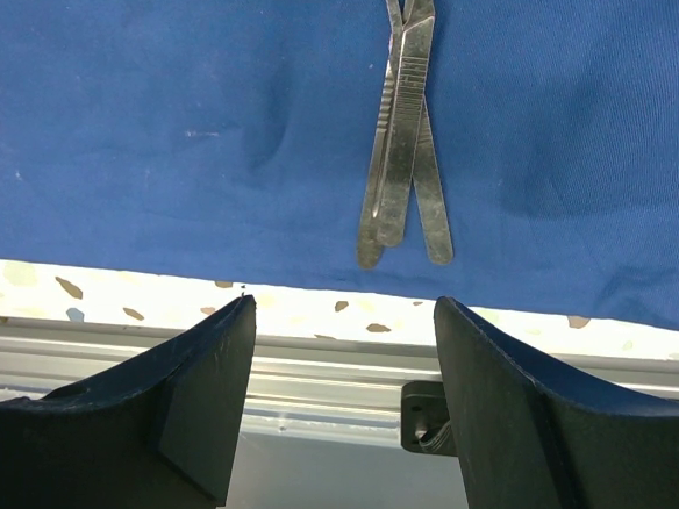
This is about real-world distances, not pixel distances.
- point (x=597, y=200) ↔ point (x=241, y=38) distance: 6 inches
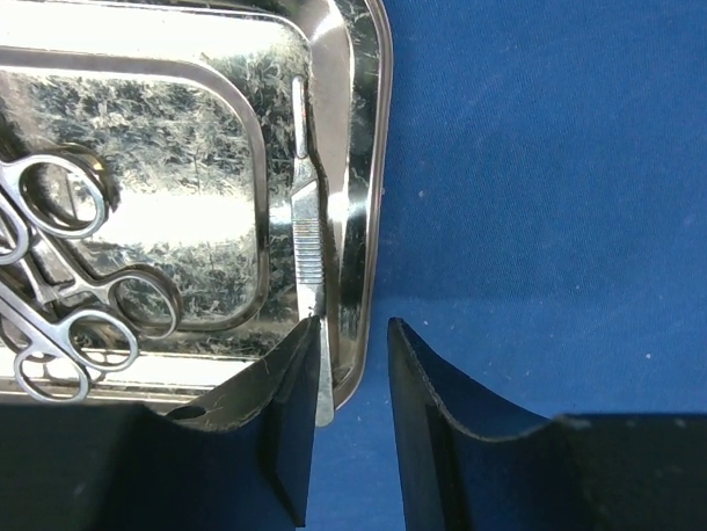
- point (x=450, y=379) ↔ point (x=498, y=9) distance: 4 inches
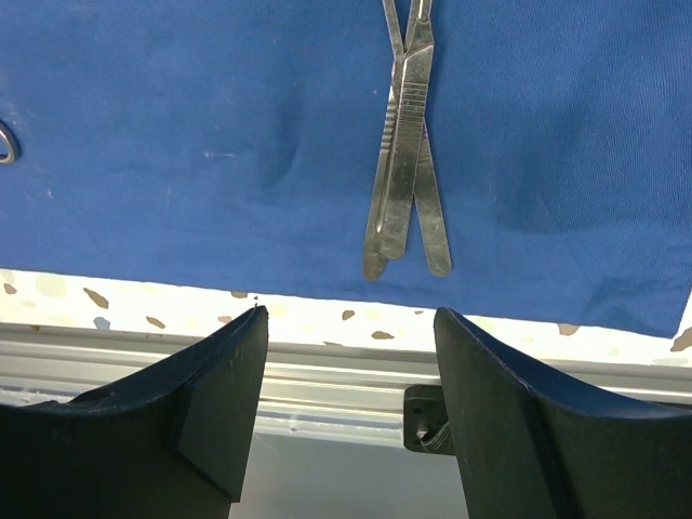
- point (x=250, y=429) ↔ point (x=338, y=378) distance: 7 inches
